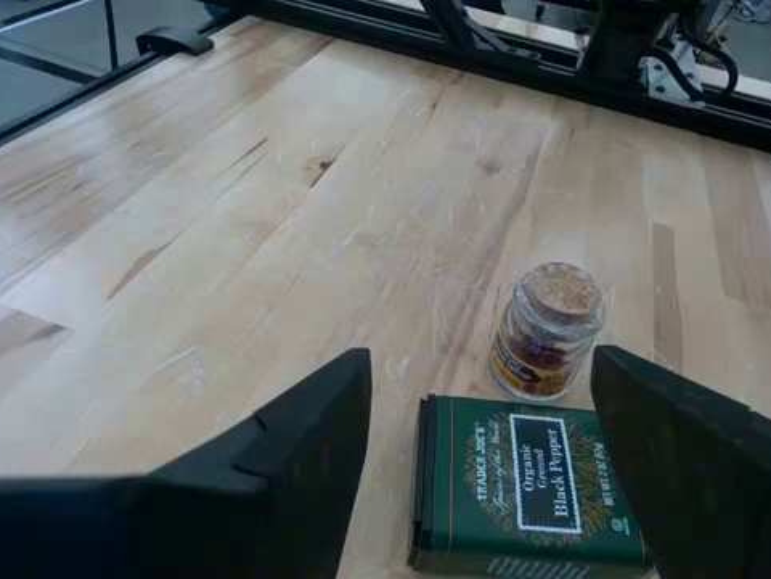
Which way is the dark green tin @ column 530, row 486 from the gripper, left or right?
right
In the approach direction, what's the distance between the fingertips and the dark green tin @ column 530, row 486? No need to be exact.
2 inches
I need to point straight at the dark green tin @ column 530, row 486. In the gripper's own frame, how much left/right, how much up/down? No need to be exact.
right: 1 inch and down: 3 inches
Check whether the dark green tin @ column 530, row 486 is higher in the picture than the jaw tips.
no
